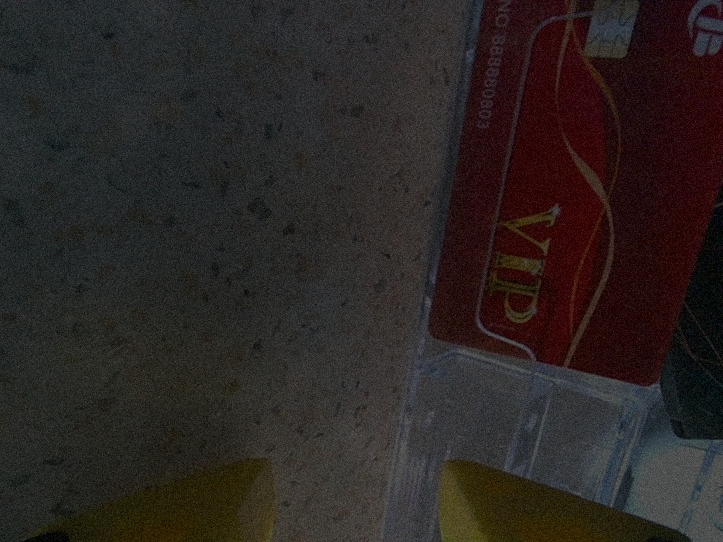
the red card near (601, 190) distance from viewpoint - 0.091 metres
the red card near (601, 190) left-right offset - 0.046 metres to the right
